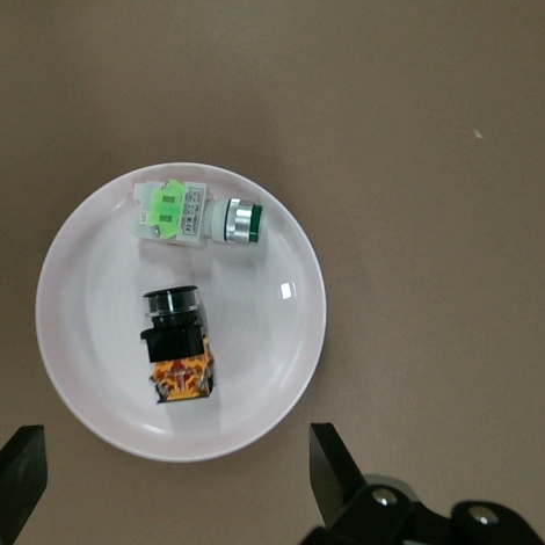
<question>From the middle of the image, which direction, right or left, should a sideways sweep go so that it meets the switch on its way to the border?</question>
<answer>Left.</answer>
<question>If each half of the frame held a separate inventory, which half's inventory, right or left, would contain the switch?</question>
<answer>Left.</answer>
<question>Is the statement that the switch outsizes the plate near (82, 336) in real life untrue?</question>
<answer>Yes.</answer>
